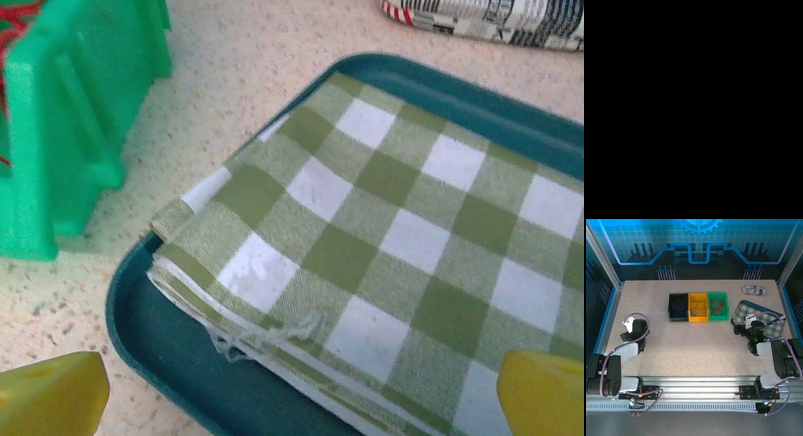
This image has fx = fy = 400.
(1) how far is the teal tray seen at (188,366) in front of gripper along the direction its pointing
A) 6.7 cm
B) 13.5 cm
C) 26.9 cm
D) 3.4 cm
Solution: D)
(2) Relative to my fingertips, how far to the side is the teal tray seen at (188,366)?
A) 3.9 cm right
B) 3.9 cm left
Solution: B)
